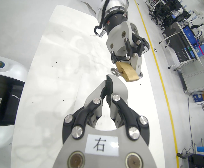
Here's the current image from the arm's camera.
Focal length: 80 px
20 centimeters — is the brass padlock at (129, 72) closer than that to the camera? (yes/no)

yes

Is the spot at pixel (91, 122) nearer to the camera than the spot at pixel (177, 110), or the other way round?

the spot at pixel (91, 122)

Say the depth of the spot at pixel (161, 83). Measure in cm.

192.7 centimeters

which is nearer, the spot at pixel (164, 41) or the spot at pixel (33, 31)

the spot at pixel (33, 31)

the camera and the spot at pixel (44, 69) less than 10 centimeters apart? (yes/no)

no

